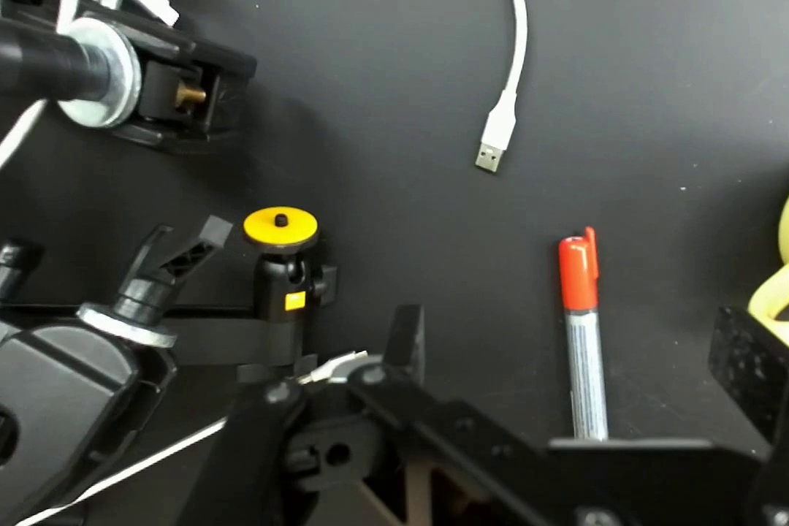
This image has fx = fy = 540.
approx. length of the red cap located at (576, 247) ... 3.9 centimetres
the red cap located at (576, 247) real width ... 2.0 centimetres
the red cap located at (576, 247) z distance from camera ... 27.5 centimetres
